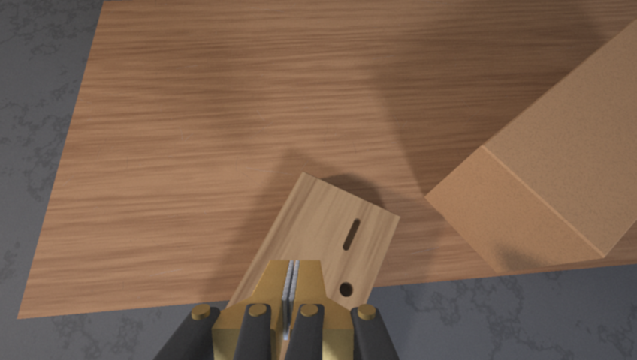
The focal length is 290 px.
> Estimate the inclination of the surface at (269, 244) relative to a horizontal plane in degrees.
0
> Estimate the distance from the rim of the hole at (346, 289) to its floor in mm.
15
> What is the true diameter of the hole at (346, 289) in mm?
8
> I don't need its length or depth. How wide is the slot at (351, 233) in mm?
4
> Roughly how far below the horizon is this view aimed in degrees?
68
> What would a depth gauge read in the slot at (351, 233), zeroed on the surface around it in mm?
5
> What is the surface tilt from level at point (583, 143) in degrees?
0
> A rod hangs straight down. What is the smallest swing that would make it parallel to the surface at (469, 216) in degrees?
0
